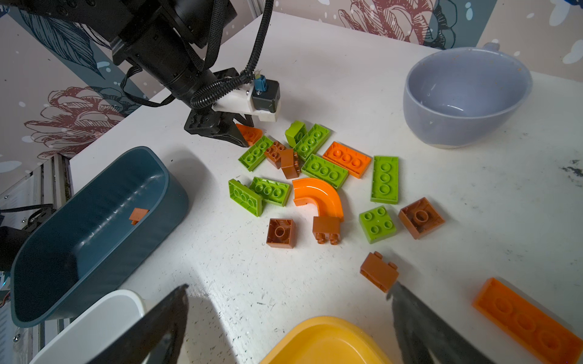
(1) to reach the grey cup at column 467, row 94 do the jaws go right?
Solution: yes
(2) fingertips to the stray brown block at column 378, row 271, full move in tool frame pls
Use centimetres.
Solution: Move 9.0 centimetres to the right, 8.3 centimetres down and 8.3 centimetres forward.
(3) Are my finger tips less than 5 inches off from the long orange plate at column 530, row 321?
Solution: no
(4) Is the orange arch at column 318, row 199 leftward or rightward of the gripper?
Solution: My answer: right.
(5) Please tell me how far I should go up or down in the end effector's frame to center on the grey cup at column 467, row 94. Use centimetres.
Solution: The TCP, moving up or down in the end effector's frame to center on the grey cup at column 467, row 94, needs to go 5.8 centimetres up.
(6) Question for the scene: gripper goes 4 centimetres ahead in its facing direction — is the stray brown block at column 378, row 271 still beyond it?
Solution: yes
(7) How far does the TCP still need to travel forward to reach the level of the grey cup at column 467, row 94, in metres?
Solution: The grey cup at column 467, row 94 is 0.234 metres ahead.
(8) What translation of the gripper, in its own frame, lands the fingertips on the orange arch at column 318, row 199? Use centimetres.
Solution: In the tool frame, the offset from the fingertips to the orange arch at column 318, row 199 is 4.1 centimetres to the right, 6.4 centimetres down and 17.9 centimetres forward.
